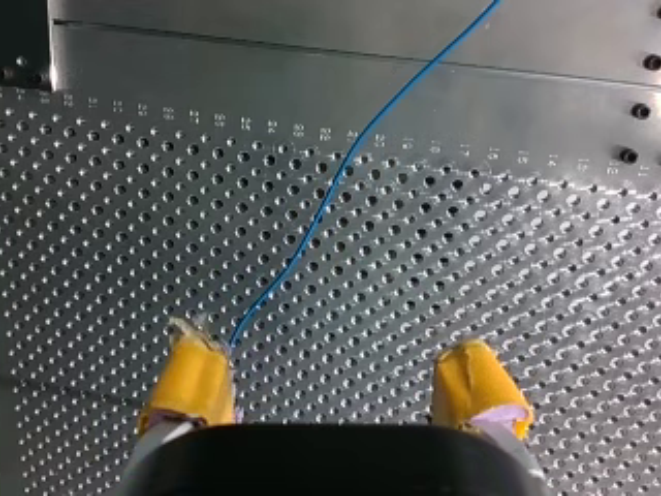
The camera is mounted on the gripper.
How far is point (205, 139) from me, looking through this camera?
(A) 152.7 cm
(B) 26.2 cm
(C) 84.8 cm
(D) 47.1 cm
(D) 47.1 cm

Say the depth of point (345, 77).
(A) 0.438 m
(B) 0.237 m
(A) 0.438 m

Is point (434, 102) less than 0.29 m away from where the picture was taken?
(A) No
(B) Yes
(A) No

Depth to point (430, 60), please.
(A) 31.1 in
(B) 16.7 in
(B) 16.7 in

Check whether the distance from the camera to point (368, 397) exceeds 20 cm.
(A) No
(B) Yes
(B) Yes

